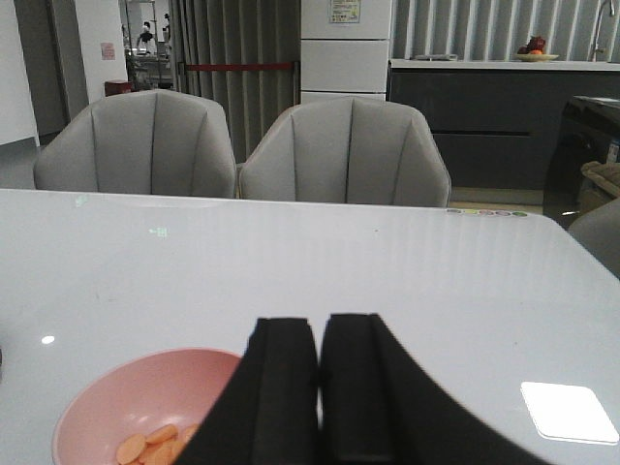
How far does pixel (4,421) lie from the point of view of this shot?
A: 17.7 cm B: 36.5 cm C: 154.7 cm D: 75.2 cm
B
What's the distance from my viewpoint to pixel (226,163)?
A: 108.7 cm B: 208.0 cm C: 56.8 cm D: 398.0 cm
A
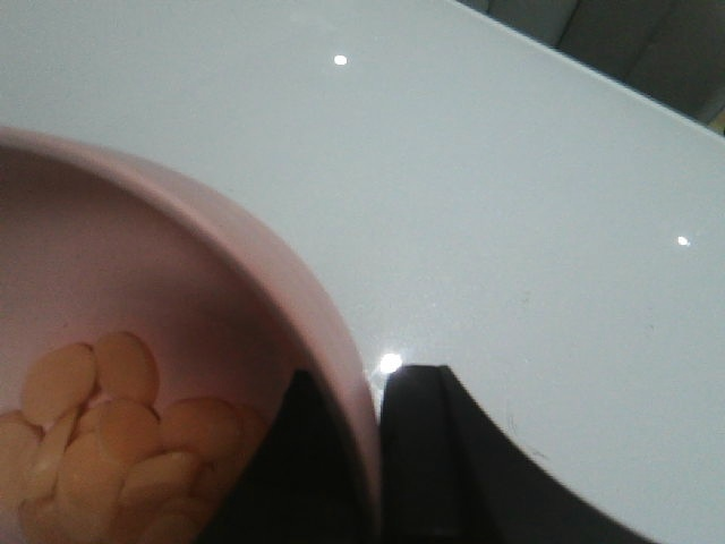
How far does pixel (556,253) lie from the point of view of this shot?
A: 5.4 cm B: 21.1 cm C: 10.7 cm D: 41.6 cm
D
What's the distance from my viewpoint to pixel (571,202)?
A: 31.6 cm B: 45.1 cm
B
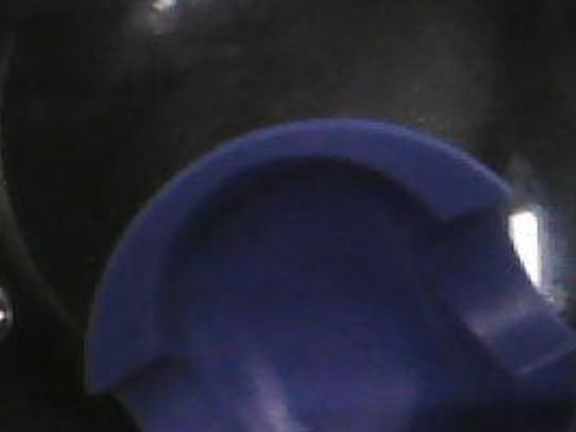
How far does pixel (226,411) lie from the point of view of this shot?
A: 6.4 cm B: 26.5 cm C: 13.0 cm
C
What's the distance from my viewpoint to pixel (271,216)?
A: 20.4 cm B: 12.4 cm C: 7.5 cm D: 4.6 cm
B
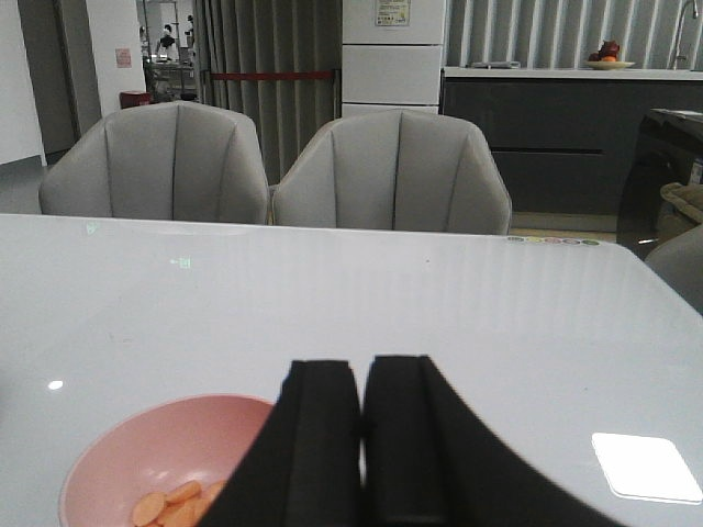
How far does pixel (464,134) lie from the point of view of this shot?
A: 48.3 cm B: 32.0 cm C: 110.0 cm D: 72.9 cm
C
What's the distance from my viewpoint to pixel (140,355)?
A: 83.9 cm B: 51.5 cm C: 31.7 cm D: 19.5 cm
B
